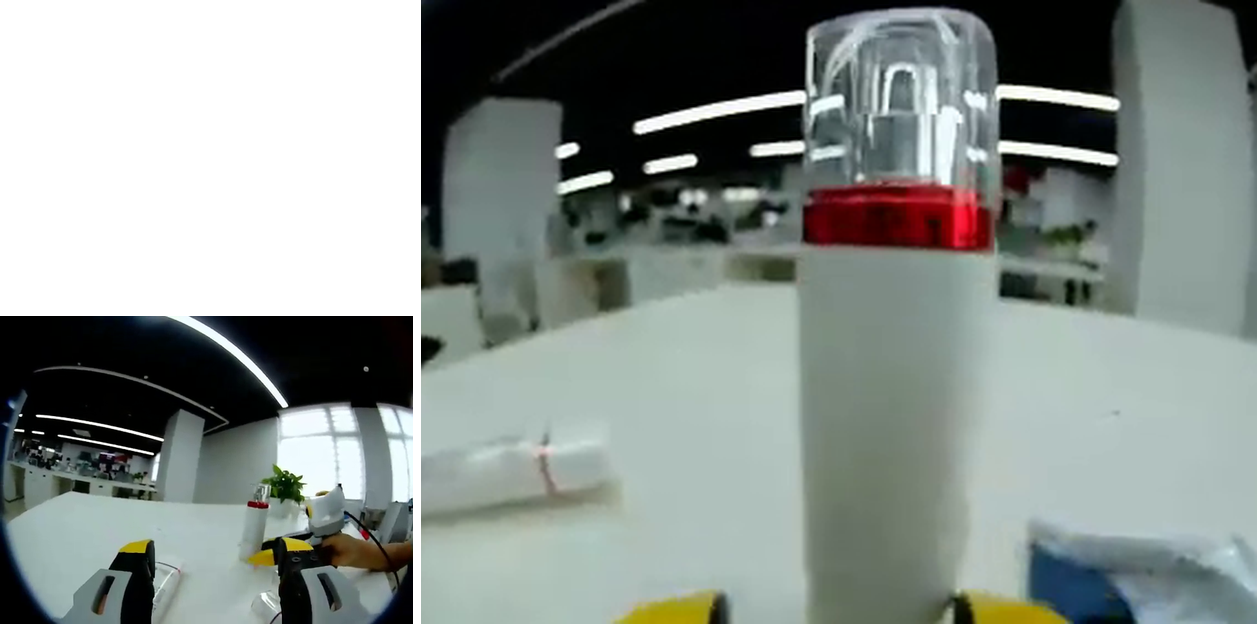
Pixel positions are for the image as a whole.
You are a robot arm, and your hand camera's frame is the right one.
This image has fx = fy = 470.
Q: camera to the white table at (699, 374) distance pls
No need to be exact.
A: Estimated at 39 centimetres.
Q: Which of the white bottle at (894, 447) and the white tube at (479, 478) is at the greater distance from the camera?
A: Farther: the white tube
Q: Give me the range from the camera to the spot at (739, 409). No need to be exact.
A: I'd estimate 31 centimetres.
